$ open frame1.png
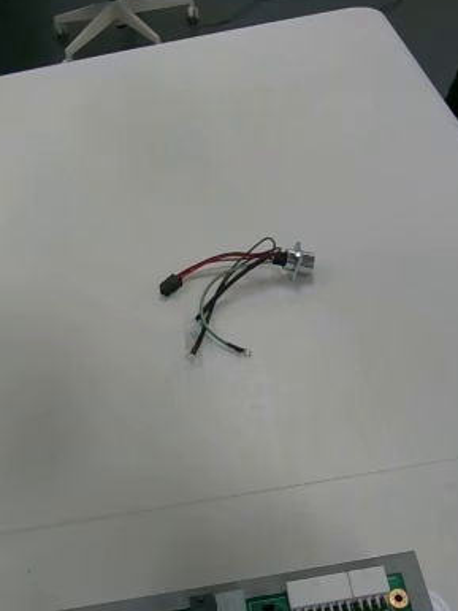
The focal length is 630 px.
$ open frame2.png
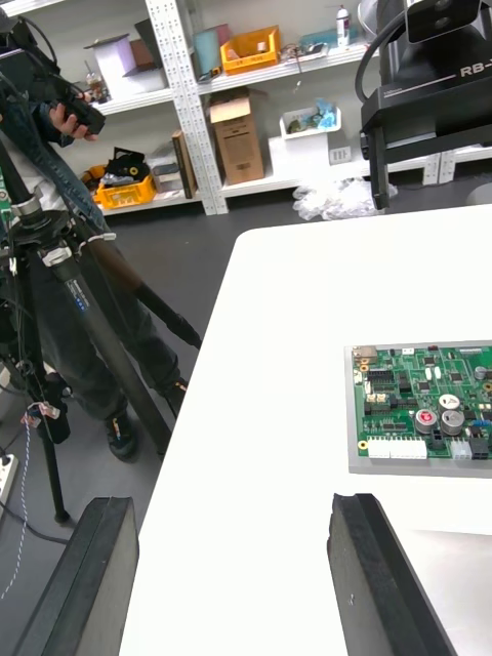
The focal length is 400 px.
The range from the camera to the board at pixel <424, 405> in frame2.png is four hundred fifteen millimetres.
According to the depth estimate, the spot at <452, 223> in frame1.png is seven hundred twelve millimetres from the camera.
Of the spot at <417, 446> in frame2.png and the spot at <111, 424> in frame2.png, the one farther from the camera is the spot at <111, 424> in frame2.png.
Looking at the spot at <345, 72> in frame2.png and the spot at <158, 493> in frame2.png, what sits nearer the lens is the spot at <158, 493> in frame2.png.
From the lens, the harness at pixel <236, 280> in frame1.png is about six hundred eighty-nine millimetres away.
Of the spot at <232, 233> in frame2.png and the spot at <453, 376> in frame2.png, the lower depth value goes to the spot at <453, 376> in frame2.png.
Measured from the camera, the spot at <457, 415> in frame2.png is three hundred eighty-four millimetres away.
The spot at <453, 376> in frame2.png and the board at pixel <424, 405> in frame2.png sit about fifty-three millimetres from each other.
